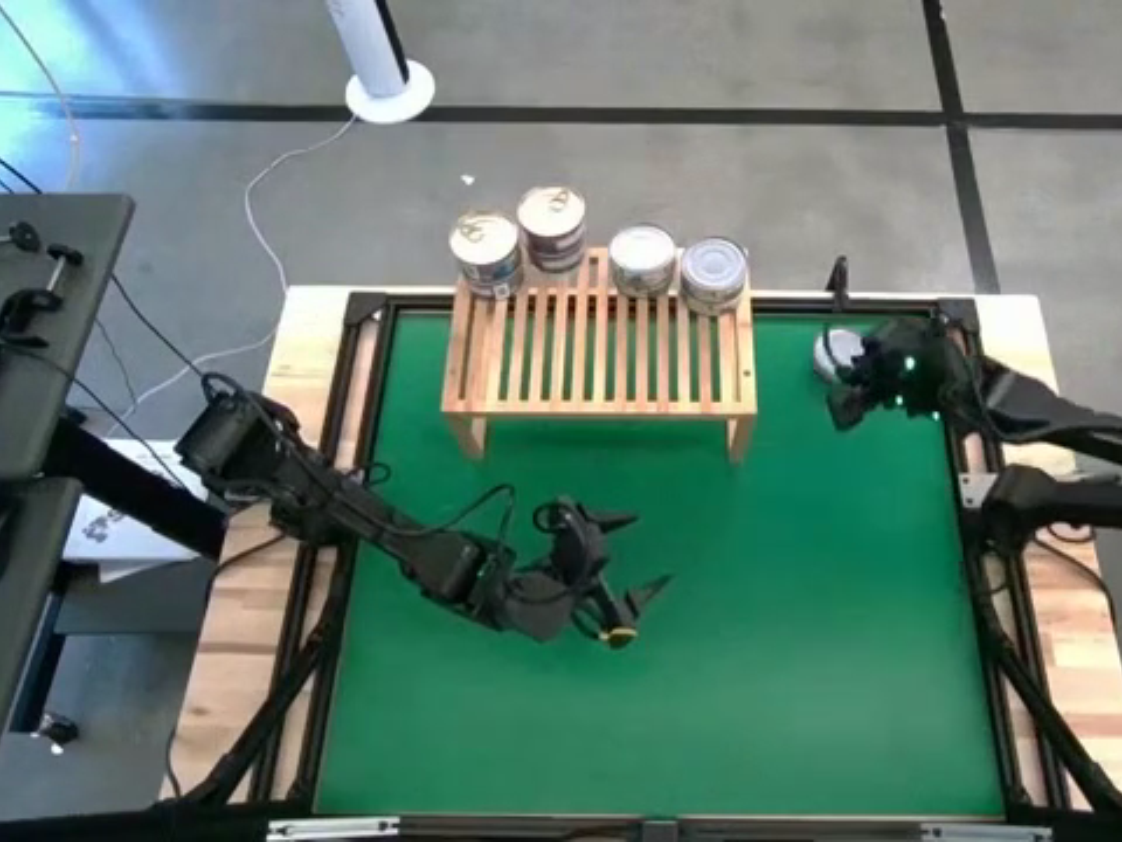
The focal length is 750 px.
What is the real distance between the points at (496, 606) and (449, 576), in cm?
5.9
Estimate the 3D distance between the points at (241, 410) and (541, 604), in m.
0.327
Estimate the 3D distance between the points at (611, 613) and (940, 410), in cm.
43.9
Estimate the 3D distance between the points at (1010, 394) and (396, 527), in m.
0.651
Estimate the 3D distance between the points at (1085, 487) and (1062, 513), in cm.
3.9
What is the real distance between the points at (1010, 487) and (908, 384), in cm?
18.2
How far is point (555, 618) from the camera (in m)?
0.719
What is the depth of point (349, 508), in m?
0.693
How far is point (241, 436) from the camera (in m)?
0.675
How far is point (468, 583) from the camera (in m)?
0.767
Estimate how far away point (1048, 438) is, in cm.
78.6
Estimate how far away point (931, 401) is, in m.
0.866
